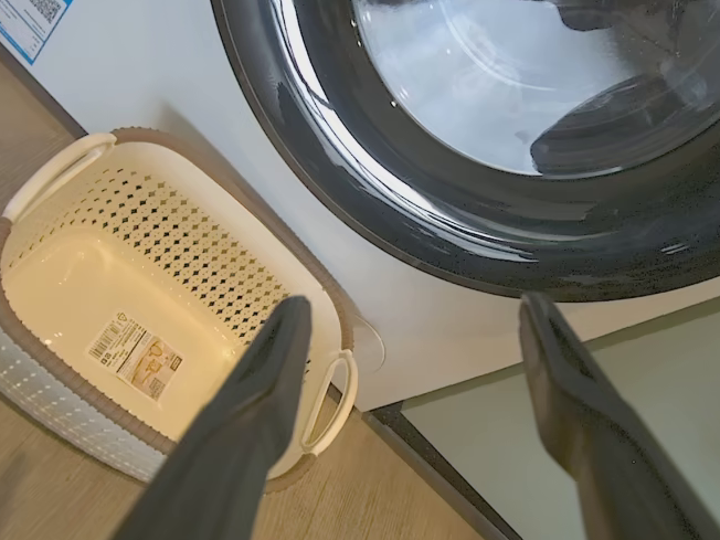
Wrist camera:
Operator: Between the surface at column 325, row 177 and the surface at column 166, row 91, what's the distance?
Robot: 7.2 inches.
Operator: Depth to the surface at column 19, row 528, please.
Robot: 17.3 inches.
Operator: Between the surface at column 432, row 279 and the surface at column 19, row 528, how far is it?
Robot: 15.0 inches.
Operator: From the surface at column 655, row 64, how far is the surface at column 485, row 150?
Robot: 5.4 inches.
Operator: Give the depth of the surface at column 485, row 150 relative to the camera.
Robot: 16.4 inches.
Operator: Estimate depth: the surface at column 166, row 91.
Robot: 19.6 inches.
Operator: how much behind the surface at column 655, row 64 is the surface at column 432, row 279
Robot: 6.4 inches.
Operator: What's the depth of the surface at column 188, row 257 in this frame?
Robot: 22.5 inches.
